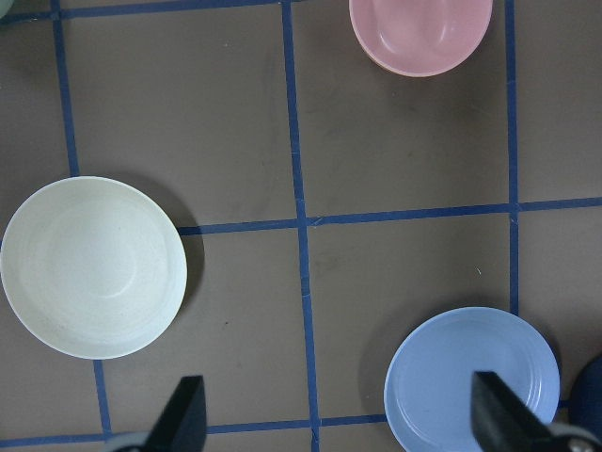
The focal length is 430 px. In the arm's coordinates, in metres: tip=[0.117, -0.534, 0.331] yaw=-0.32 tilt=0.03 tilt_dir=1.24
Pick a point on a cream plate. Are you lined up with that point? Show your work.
Cream plate: at (92, 267)
Where the gripper would land: (314, 259)
Gap right in the image ≈ -0.250 m
Gap up in the image ≈ -0.006 m
Image right, in the arm's axes = (cos(yaw), sin(yaw)) = (cos(-0.32), sin(-0.32)) = (0.949, -0.315)
Image up, in the arm's axes = (-sin(yaw), cos(yaw)) = (0.315, 0.949)
Move = gap right × image right + gap up × image up = -0.250 × (0.949, -0.315) + (-0.006) × (0.315, 0.949) = (-0.239, 0.073) m
Target = tip + move = (0.117, -0.534) + (-0.239, 0.073) = (-0.122, -0.461) m
Distance to move = √((-0.239)² + 0.073²) = 0.250 m
Lined up (within 0.02 m)? 0.250 ≥ 0.02, so no
